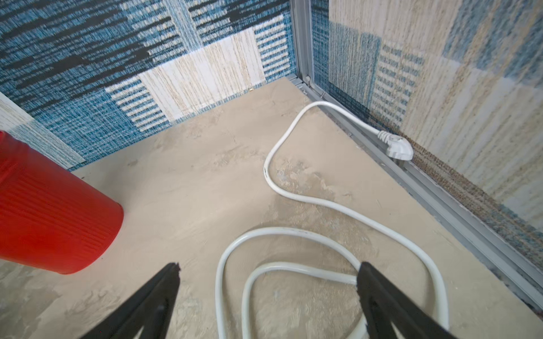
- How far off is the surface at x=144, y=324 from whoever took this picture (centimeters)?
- 7.4 cm.
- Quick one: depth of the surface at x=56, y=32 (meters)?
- 0.319 m.
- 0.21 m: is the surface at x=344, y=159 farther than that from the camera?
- Yes.
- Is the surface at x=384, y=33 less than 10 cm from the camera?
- No.
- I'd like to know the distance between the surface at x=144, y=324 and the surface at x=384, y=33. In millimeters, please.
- 355 mm.
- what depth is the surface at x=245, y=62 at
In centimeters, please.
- 44.6 cm.
